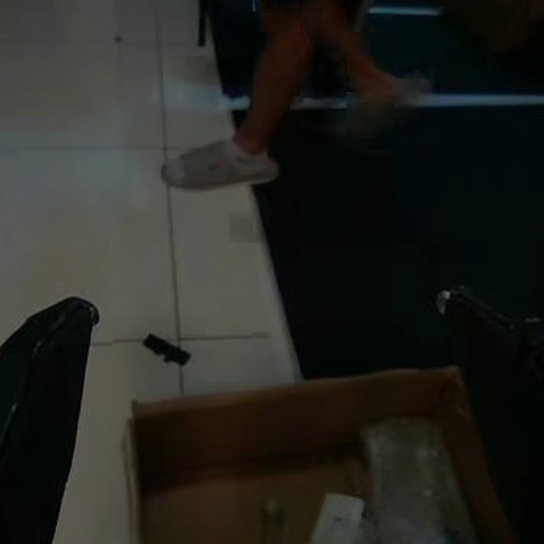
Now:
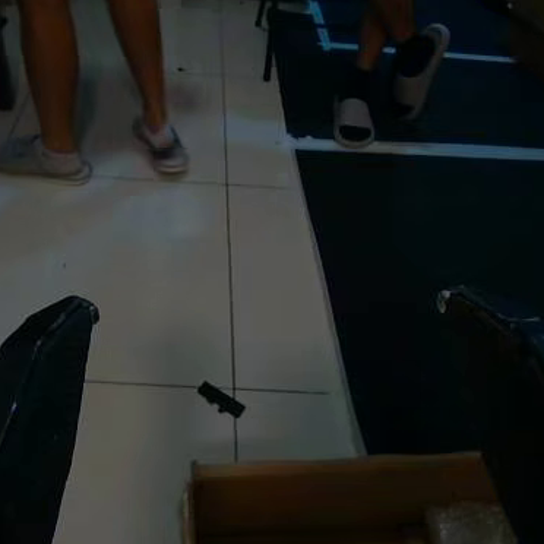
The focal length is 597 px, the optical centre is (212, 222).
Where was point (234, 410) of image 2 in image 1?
[180, 358]
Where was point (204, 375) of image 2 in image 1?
[149, 328]
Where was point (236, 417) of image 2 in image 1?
[181, 365]
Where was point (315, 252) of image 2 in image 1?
[253, 206]
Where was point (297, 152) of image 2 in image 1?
[233, 113]
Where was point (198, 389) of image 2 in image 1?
[143, 342]
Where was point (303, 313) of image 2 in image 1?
[243, 264]
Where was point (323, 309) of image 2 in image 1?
[263, 258]
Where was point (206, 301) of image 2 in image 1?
[149, 260]
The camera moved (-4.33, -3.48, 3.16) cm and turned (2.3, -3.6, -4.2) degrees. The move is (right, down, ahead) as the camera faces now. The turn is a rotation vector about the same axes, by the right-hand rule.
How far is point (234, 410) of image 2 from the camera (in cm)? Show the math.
Same point in image 1: (180, 358)
Lens distortion: small
With the camera's turn undone = (180, 358) rotated by (-2.3, 3.6, 4.2) degrees = (207, 382)
Disparity in y = 382 - 410 = -28 px
Pixels from centre = 382 - 222 = 160 px
Depth = (focal length * move down - pixels from centre * move ahead) / disparity = (597 * (-3.48) - 160 * 3.16) / (-28) = (-2077.56 - 505.6) / (-28) = -2583.16 / (-28) = 92.3 cm
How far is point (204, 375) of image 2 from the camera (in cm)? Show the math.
Same point in image 1: (149, 328)
Lens distortion: small
With the camera's turn undone = (149, 328) rotated by (-2.3, 3.6, 4.2) degrees = (178, 349)
Disparity in x = 178 - 204 = -26 px
Pixels from centre = 178 - 212 = -34 px
Depth = (focal length * move right - pixels from centre * move ahead) / disparity = (597 * (-4.33) - (-34) * 3.16) / (-26) = (-2585.01 - (-107.44)) / (-26) = -2477.57 / (-26) = 95.3 cm
